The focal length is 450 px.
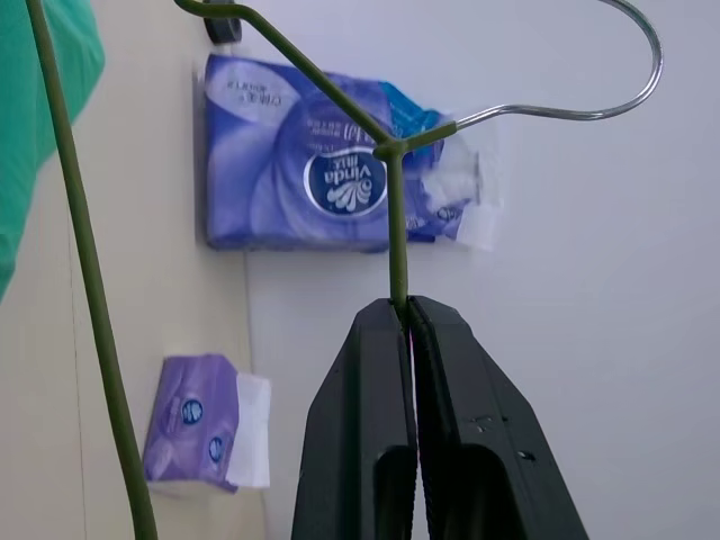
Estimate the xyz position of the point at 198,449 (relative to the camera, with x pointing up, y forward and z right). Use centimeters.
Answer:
(-16.3, 40.0, -14.2)

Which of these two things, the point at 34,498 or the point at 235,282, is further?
the point at 235,282

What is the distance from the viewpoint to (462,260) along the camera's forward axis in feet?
2.29

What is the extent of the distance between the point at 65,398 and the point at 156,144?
0.27m

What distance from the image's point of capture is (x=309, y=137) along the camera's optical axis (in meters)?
0.59

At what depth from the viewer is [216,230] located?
53.2 centimetres

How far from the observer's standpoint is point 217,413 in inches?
16.76

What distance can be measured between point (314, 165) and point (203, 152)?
0.14 meters

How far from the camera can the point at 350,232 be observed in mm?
599

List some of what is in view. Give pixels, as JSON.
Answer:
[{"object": "wire hanger", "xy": [395, 225]}]

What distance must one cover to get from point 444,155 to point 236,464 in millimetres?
519

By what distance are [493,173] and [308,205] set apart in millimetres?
322

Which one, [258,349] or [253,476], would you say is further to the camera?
[258,349]

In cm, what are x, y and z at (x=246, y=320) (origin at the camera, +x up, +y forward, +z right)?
(-8.0, 70.8, -17.2)

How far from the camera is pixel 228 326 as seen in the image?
0.65 m

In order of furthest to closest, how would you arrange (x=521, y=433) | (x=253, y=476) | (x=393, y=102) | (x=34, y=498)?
(x=393, y=102) > (x=253, y=476) > (x=34, y=498) > (x=521, y=433)

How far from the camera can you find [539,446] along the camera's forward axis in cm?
6.1

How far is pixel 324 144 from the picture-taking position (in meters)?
0.60
